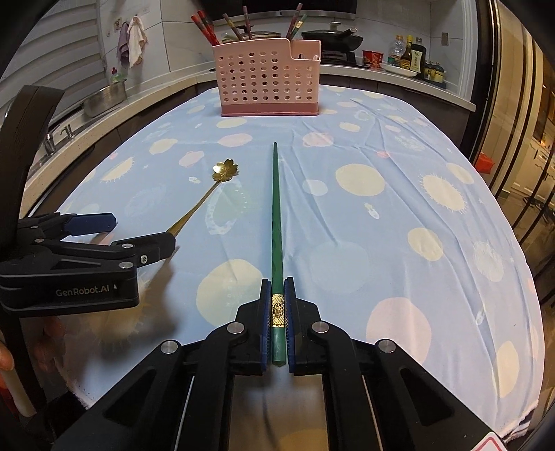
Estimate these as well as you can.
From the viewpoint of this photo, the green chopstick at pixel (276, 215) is seventeen centimetres away.
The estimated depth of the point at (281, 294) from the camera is twelve centimetres.
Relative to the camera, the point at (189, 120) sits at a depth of thirty-six centimetres.
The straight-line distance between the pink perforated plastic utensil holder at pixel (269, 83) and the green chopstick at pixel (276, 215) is twenty-eight centimetres.
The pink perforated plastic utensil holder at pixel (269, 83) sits thirty centimetres from the camera.
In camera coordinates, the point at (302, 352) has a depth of seven centimetres.
